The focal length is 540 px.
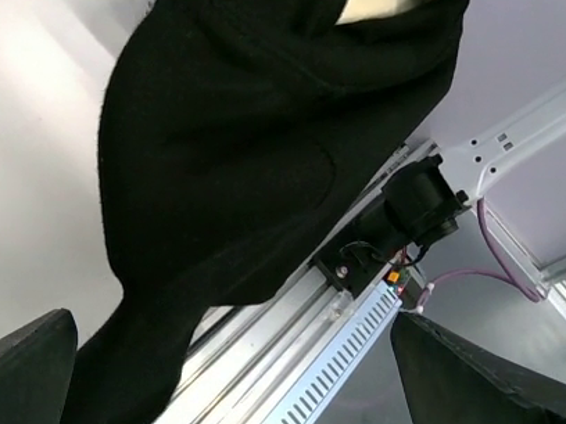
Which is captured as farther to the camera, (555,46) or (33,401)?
(555,46)

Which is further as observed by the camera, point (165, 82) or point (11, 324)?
point (11, 324)

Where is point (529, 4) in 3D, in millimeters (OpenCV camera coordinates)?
(325, -274, 757)

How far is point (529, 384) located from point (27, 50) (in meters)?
0.600

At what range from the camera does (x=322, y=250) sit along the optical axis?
637 millimetres

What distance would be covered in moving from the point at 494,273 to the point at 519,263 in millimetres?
83

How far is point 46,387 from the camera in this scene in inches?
4.68

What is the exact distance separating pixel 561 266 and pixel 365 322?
1.433ft

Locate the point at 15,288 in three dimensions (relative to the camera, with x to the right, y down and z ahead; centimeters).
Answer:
(-22.0, 6.3, 42.6)

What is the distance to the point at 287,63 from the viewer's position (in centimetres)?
15.9

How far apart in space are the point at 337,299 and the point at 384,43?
0.440 meters

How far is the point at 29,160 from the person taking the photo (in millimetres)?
497

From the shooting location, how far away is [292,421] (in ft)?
1.656

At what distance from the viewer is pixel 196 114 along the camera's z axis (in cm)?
16.2

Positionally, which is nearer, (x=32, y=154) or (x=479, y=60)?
(x=32, y=154)

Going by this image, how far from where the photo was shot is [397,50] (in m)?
0.219

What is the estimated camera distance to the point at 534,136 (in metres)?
0.549

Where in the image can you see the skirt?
[243,119]
